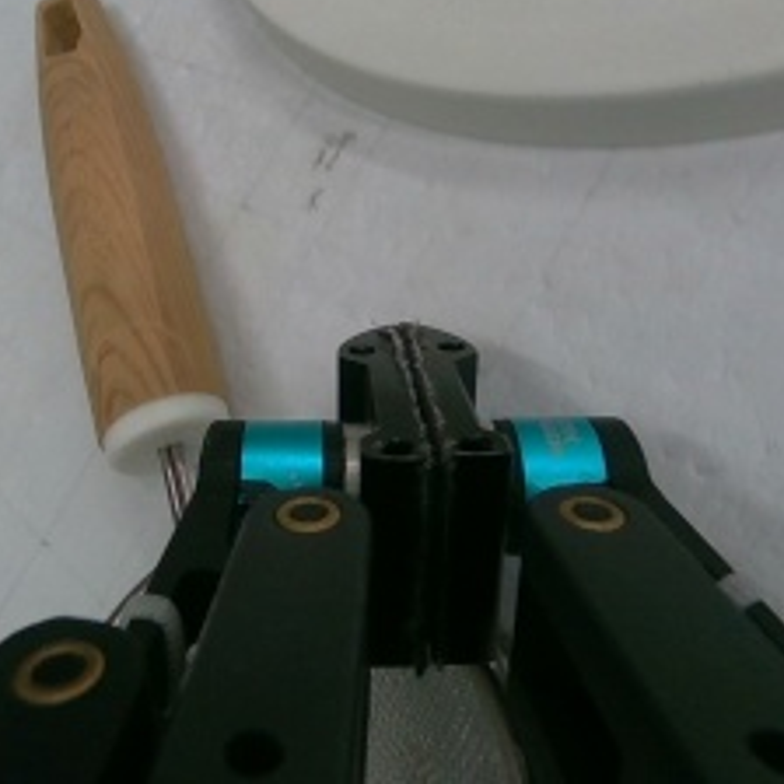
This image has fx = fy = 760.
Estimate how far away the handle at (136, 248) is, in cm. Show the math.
Actual span ≈ 2.2 cm
Edge pixels: (66, 264), (186, 238)
Span in the image = √((186 - 66)² + (264 - 238)²) = 123 px
Depth = focal length × actual span / span in the image = 760 × 2.2 / 123 = 13.6 cm
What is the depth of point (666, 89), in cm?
9.9
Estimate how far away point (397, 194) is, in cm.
12.6
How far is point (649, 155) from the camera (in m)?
0.107
